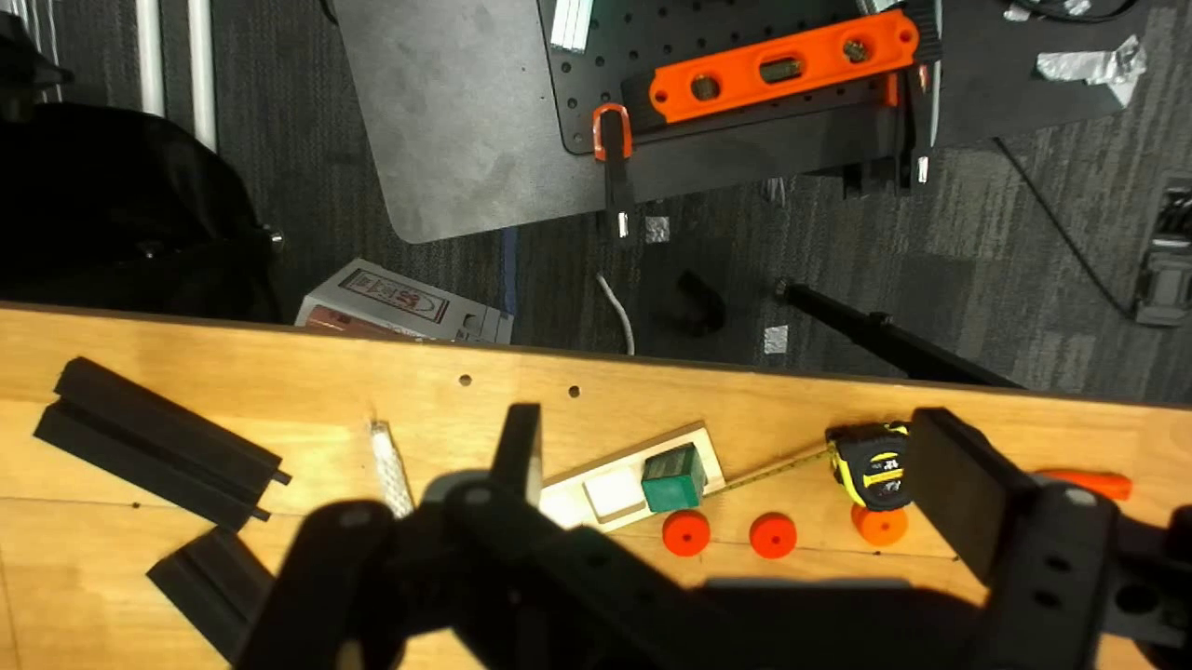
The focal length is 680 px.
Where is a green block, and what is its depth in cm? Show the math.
Position in the image: (672, 471)
Edges: (642, 491), (703, 471)
Size in the image = sqrt((703 - 642)^2 + (491 - 471)^2) = 64 px
Real size: about 4.7 cm
Distance = focal length * real size / size in the image = 680 * 4.7 / 64 = 49.9 cm
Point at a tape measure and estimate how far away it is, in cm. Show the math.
Position in the image: (867, 445)
Edges: (866, 425), (872, 509)
Size in the image = sqrt((872 - 866)^2 + (509 - 425)^2) = 84 px
Real size: about 6.2 cm
Distance = focal length * real size / size in the image = 680 * 6.2 / 84 = 50.2 cm
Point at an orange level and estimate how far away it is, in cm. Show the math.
Position in the image: (862, 47)
Edges: (649, 99), (919, 33)
Size in the image = sqrt((919 - 649)^2 + (99 - 33)^2) = 278 px
Real size: about 19.9 cm
Distance = focal length * real size / size in the image = 680 * 19.9 / 278 = 48.7 cm
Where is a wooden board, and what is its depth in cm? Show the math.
Position in the image: (593, 496)
Edges: (617, 453), (642, 519)
Size in the image = sqrt((642 - 617)^2 + (519 - 453)^2) = 71 px
Real size: about 5.7 cm
Distance = focal length * real size / size in the image = 680 * 5.7 / 71 = 54.6 cm
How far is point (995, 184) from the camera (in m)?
1.474
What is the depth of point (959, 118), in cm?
55.5
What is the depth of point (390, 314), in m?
1.159
